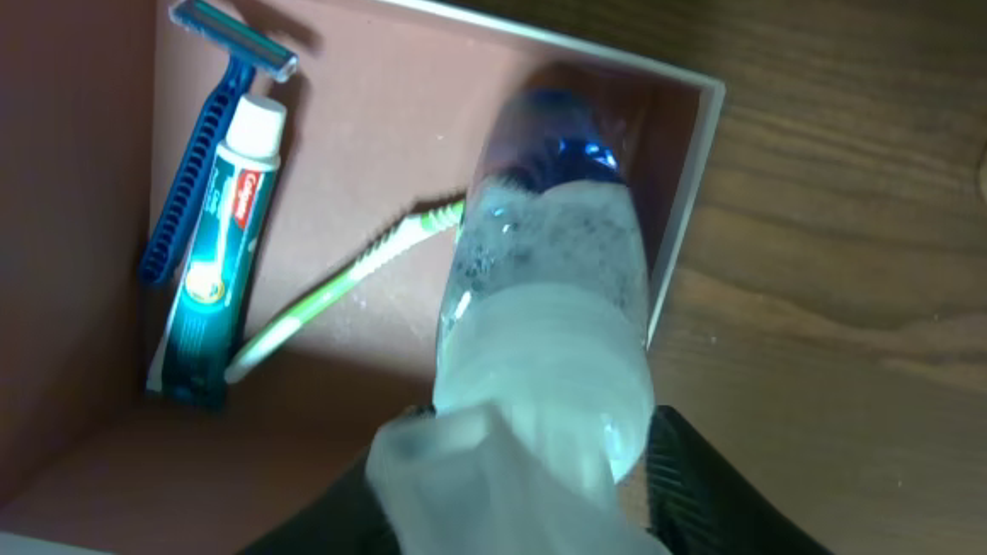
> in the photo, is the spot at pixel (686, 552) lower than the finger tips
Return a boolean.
True.
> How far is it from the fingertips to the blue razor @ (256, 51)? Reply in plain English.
The blue razor @ (256, 51) is located 17.1 cm from the end effector's fingertips.
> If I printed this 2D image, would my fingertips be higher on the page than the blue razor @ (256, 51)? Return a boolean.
False.
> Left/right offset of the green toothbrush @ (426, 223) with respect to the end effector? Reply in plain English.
Laterally, the green toothbrush @ (426, 223) lies away from the gripper tips by 4.7 cm to the left.
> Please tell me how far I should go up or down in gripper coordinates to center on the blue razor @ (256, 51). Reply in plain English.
The TCP, moving up or down in the gripper's own frame to center on the blue razor @ (256, 51), needs to go 5.3 cm up.
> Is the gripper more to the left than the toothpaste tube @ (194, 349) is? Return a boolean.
false
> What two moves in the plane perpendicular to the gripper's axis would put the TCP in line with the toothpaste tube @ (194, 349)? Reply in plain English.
In gripper coordinates, pointing the fingers straight at the toothpaste tube @ (194, 349) calls for a shift of 14.5 cm to the left and 6.4 cm down.
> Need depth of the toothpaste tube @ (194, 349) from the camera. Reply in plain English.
The toothpaste tube @ (194, 349) has a depth from the camera of 22.9 cm.
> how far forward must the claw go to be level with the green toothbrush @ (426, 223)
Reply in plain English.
Along where the gripper points, the separation between its tips and the green toothbrush @ (426, 223) is 13.5 cm.
